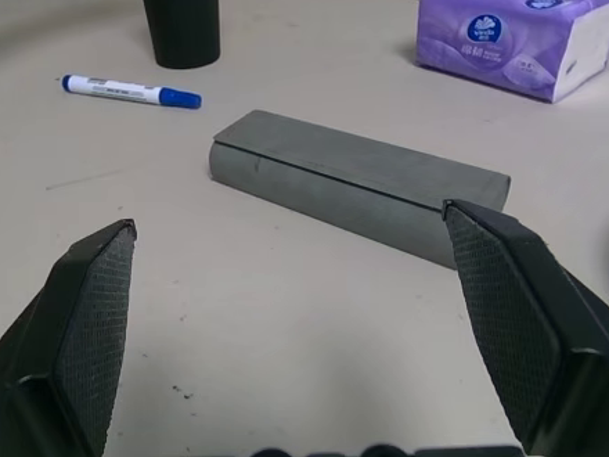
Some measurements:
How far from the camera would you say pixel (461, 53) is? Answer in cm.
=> 43.8 centimeters.
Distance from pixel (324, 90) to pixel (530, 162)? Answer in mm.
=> 169 millimeters.
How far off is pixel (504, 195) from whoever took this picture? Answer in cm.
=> 28.1 centimeters.
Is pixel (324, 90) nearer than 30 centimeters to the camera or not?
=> No.
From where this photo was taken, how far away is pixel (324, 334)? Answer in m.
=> 0.237 meters.
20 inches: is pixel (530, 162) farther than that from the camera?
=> No.
